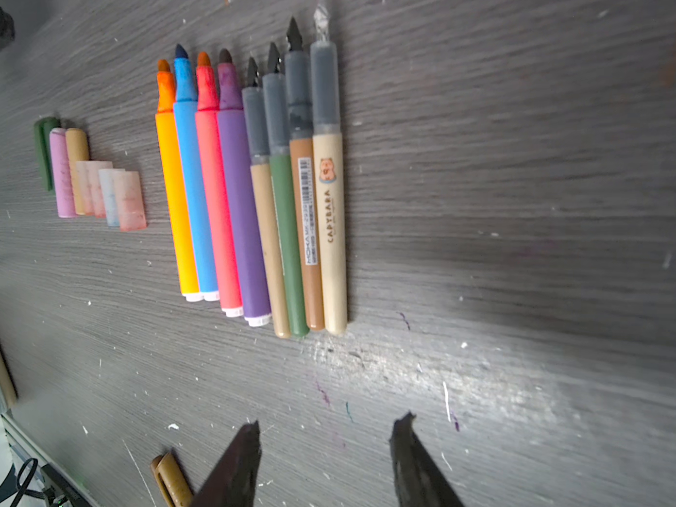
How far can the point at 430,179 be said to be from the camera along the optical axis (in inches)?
4.72

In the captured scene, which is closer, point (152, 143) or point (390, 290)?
point (390, 290)

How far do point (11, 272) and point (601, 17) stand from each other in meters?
0.569

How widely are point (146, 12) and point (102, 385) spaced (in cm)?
31.0

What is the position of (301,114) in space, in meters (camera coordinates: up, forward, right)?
(0.052, 0.129, -0.015)

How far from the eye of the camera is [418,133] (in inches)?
4.67

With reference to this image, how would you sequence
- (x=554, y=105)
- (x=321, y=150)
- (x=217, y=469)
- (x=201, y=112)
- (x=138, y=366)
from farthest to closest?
1. (x=138, y=366)
2. (x=201, y=112)
3. (x=321, y=150)
4. (x=554, y=105)
5. (x=217, y=469)

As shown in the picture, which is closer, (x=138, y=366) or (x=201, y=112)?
(x=201, y=112)

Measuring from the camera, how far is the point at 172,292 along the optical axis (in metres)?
0.220

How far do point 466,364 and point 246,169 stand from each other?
122mm

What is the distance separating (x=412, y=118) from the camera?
11.9 cm

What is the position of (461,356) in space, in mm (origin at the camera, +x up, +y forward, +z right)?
(-37, 127, 47)

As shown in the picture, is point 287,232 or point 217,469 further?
point 287,232

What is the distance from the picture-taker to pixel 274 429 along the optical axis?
7.61 inches

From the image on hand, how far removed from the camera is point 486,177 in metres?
0.111

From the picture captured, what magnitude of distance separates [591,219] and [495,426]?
7.8 centimetres

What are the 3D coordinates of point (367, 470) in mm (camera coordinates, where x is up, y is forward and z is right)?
(-101, 163, 15)

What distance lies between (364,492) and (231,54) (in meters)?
0.213

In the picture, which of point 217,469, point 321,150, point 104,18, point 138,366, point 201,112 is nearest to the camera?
point 217,469

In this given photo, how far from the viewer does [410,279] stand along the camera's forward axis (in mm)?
131

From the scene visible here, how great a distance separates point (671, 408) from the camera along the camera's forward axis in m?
0.099

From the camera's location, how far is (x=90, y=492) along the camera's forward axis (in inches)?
15.94

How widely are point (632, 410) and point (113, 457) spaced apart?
43.1 cm
